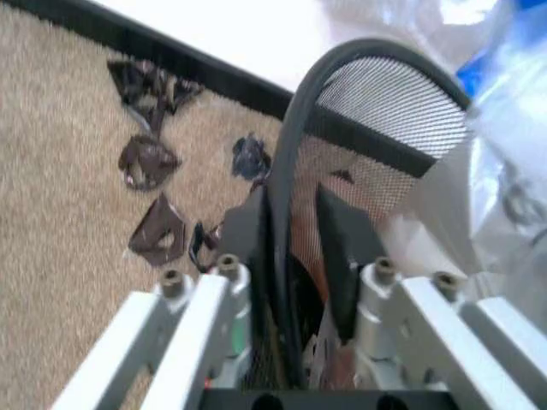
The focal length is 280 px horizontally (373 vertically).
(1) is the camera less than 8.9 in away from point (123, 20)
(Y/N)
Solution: N
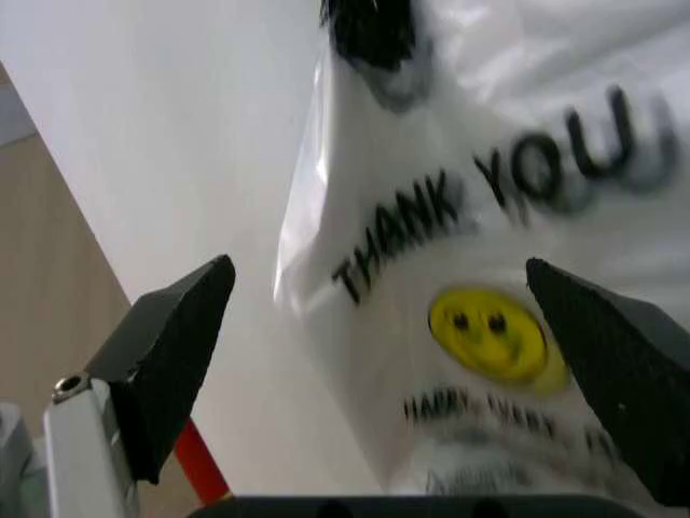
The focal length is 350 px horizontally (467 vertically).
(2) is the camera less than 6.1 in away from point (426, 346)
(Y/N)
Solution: N
